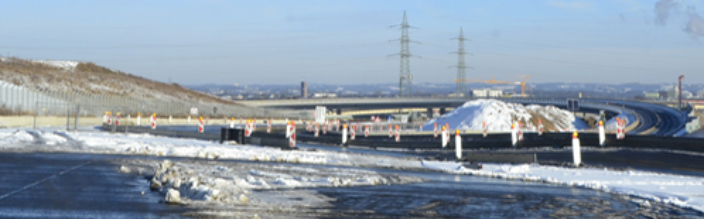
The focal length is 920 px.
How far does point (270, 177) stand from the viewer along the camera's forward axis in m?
19.5

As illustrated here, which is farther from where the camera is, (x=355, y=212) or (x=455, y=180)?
(x=455, y=180)

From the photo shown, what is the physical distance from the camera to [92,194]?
48.8 feet

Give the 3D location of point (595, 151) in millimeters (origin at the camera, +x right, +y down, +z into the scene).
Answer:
(10118, 1775, 39023)

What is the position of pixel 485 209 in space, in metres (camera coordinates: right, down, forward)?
(2.00, 1.51, 13.96)

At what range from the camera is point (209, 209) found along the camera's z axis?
493 inches

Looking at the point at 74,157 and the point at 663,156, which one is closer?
the point at 74,157

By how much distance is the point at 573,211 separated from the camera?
555 inches

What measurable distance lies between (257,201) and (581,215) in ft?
15.7

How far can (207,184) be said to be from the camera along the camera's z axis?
14.9 metres

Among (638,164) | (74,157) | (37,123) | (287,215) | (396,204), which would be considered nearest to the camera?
(287,215)

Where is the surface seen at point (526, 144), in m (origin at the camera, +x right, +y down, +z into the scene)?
(8.20, 1.67, 43.93)

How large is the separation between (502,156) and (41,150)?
15.9m

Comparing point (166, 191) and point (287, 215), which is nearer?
point (287, 215)

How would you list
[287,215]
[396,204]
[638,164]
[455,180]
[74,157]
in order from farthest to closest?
[638,164] → [74,157] → [455,180] → [396,204] → [287,215]

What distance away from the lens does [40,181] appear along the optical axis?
1723 centimetres

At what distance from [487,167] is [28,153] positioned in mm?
14189

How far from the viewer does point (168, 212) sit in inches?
480

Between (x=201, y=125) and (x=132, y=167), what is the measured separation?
25.2 m

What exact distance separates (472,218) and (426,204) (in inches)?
80.4

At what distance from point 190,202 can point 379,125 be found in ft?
215

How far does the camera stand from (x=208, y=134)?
1819 inches

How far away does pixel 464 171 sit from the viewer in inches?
988
